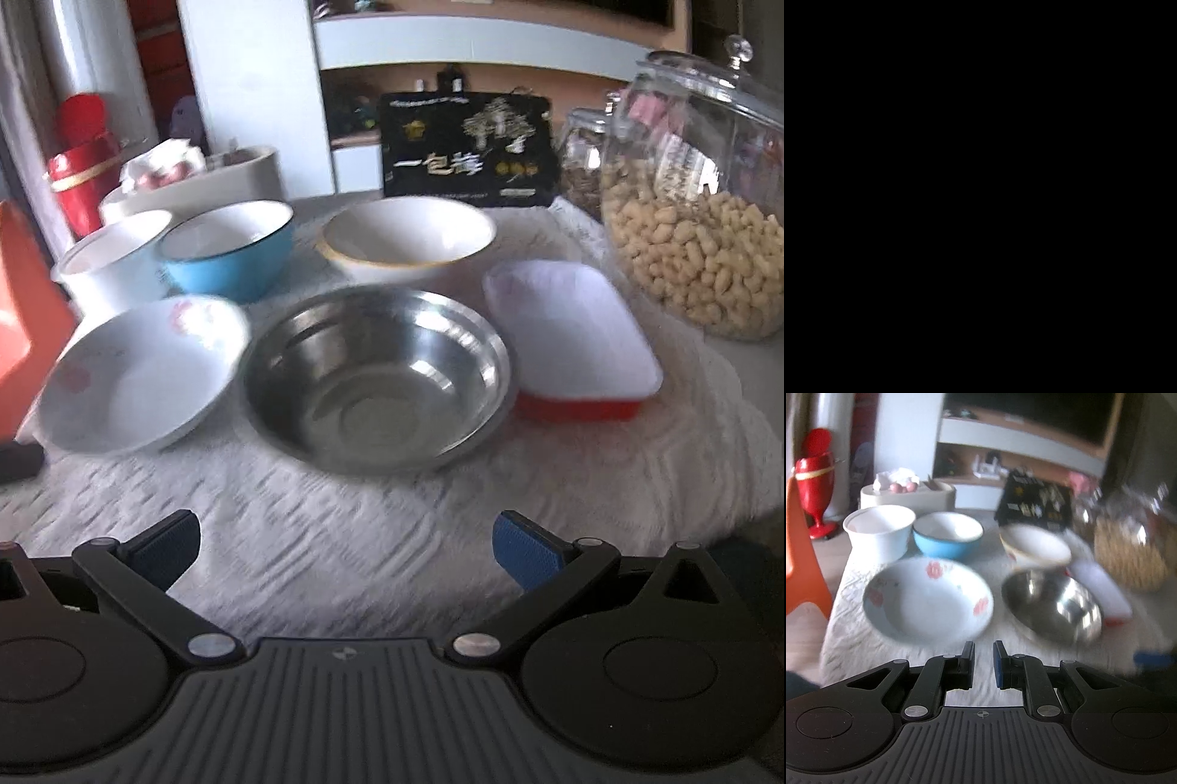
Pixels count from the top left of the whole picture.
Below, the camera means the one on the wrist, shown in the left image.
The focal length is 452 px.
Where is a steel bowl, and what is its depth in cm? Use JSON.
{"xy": [378, 376], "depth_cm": 32.0}
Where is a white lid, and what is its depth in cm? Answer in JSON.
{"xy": [571, 339], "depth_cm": 33.6}
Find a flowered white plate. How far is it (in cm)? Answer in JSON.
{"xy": [142, 379], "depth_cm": 35.6}
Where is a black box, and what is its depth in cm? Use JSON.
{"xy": [465, 147], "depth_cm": 49.4}
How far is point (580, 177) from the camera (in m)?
0.47
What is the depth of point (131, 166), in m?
0.49
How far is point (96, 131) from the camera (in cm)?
113.5
